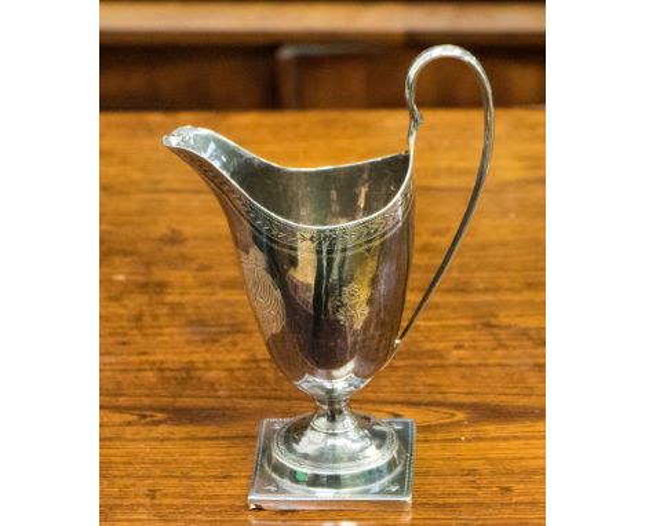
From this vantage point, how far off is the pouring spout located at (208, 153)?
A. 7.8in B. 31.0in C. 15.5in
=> B
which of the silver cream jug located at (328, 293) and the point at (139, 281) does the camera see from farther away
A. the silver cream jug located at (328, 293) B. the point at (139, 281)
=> B
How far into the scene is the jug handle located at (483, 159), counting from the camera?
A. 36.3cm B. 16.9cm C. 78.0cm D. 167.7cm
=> C
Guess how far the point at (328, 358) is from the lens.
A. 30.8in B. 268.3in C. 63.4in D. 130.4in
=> A
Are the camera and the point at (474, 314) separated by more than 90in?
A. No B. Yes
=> A
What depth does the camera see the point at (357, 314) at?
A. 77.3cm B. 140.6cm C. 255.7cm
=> A
